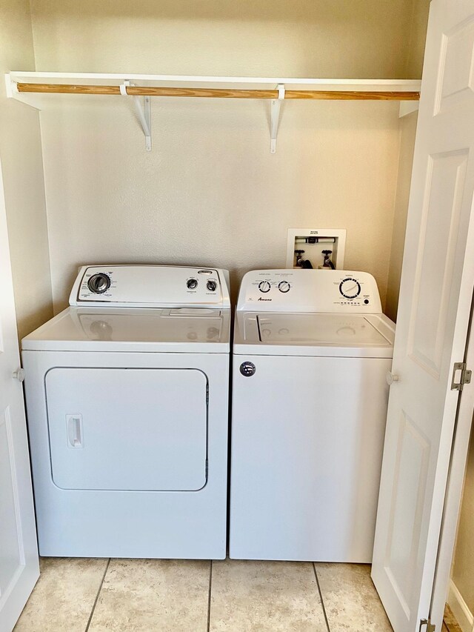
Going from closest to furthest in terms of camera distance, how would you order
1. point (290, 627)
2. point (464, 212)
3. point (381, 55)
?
point (464, 212)
point (290, 627)
point (381, 55)

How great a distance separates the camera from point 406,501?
158 centimetres

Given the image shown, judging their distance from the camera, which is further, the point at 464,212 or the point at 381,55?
the point at 381,55

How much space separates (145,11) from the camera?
216 cm

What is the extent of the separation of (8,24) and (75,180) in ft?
2.18

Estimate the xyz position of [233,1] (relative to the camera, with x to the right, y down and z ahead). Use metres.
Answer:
(-0.01, -1.40, 2.15)

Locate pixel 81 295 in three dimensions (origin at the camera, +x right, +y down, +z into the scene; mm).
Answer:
(-726, -97, 2250)

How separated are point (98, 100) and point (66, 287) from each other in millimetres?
908

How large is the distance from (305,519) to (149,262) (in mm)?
1398

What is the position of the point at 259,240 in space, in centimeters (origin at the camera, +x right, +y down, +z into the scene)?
(11, -38, 242)

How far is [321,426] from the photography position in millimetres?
1808

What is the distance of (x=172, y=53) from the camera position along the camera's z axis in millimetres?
2207

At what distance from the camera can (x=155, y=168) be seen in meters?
2.34

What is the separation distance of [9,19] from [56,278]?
1.11m

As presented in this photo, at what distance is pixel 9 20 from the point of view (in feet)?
6.33

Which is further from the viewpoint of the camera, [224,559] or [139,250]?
[139,250]

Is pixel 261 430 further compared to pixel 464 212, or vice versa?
pixel 261 430

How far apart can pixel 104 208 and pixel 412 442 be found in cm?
174

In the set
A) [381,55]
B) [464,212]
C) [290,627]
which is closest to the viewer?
[464,212]

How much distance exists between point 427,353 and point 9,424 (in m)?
1.37

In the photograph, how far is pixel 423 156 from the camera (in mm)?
1470

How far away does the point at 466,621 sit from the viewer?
163cm

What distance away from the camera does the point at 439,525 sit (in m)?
1.39
